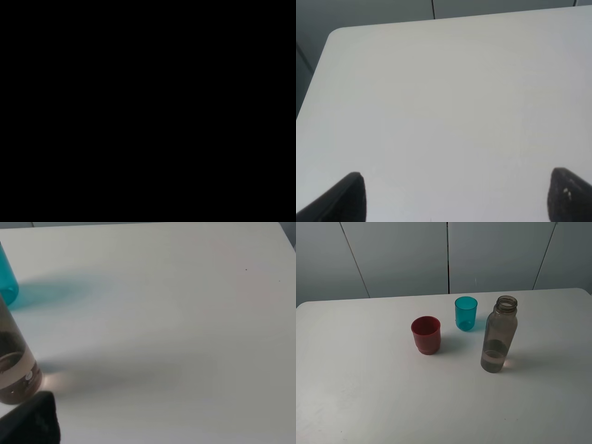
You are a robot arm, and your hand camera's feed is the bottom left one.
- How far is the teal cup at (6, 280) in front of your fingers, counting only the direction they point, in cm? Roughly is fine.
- about 38cm
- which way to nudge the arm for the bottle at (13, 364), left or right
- left
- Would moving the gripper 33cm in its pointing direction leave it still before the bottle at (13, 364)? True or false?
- false
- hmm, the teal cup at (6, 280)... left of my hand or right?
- left
